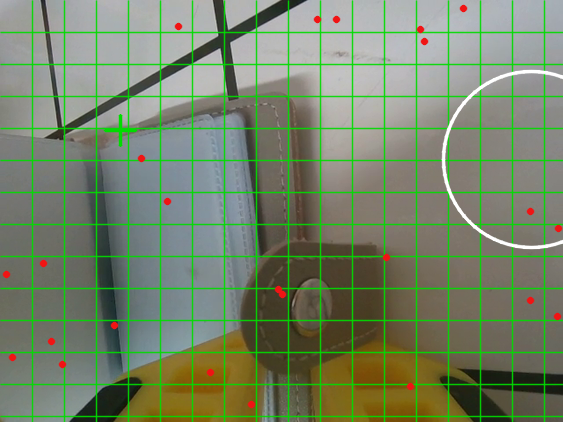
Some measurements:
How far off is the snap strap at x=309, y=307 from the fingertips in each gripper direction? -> Right 0.3 cm, up 2.8 cm, back 1.8 cm
